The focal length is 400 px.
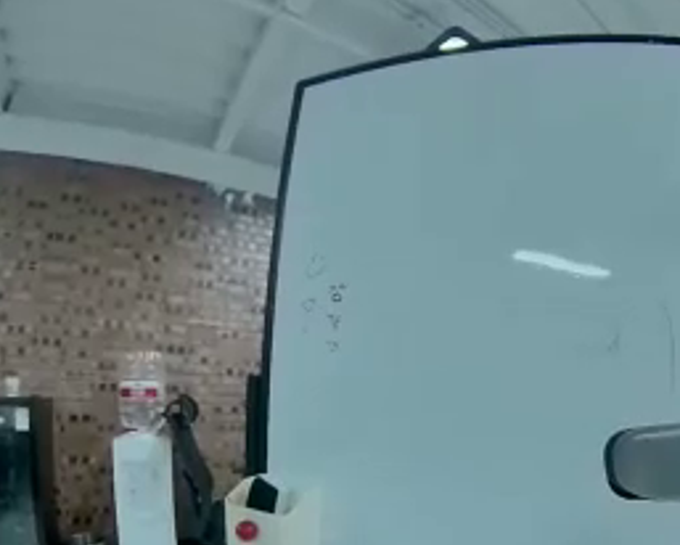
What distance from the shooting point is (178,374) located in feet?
8.061

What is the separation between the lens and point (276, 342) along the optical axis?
0.668m

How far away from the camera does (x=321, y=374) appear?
610 mm

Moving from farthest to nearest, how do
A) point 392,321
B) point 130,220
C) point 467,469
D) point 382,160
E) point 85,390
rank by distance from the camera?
point 130,220 > point 85,390 > point 382,160 > point 392,321 > point 467,469

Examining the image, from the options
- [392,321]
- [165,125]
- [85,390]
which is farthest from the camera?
[165,125]

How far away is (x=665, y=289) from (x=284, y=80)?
2520 millimetres

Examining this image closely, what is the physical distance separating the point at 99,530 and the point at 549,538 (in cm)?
259.6

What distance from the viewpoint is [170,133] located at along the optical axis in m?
2.834

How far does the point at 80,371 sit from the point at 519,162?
2511 millimetres

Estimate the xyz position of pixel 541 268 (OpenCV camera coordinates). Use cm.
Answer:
(26.3, -1.7, 49.8)

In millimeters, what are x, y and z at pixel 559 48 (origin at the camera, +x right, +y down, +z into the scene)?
(328, -393, 596)

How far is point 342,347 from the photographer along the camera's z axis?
1.985 feet

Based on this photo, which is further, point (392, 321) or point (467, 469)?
point (392, 321)

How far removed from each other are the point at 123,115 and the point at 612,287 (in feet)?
10.145

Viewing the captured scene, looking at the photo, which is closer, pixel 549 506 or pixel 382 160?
pixel 549 506

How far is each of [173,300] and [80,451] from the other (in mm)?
1050

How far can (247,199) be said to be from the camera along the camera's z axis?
2.982 m

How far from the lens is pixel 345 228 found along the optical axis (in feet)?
2.187

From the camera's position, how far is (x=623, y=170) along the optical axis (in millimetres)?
487

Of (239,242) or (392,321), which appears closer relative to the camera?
(392,321)

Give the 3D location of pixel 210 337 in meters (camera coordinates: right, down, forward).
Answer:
(-0.842, 0.386, 2.613)

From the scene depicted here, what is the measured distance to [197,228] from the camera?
9.066ft

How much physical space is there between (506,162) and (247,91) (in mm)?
2208
